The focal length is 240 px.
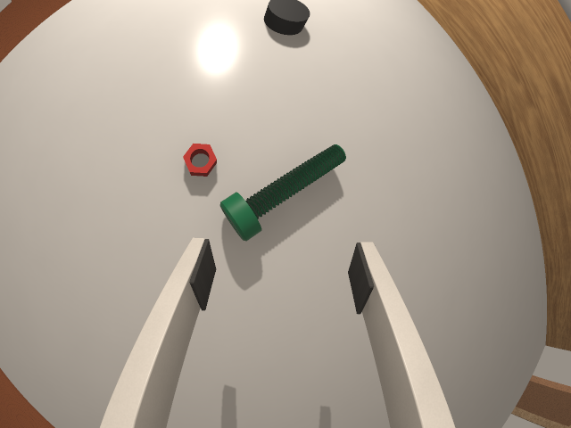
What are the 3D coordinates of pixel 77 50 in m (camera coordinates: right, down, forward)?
(-0.251, -0.197, 0.162)

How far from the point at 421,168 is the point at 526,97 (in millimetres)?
431

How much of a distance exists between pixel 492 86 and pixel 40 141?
821 mm

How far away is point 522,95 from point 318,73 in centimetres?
52.8

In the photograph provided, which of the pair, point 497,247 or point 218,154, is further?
point 497,247

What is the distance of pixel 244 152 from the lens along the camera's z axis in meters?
0.216

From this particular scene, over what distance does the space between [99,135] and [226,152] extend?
0.132 m

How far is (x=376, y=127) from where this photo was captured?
26.2 cm

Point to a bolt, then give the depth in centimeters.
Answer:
(277, 192), 19.4 centimeters

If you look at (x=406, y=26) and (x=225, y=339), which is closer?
(x=225, y=339)

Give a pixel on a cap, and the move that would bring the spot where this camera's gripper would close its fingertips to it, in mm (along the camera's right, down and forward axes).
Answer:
(286, 16), offset (3, -249, 91)

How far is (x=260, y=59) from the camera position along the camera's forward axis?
0.226 metres

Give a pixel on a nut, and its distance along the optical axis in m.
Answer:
(197, 151), 0.195 m

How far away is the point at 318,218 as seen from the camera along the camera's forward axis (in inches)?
9.13

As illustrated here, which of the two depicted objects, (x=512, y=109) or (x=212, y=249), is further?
(x=512, y=109)

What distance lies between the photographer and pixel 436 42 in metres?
0.338

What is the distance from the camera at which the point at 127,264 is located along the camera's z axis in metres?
0.179

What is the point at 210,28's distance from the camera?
211 mm

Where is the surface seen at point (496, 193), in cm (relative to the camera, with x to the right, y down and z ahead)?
(42.2, -4.2, 35.0)

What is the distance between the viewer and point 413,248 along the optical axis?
267mm
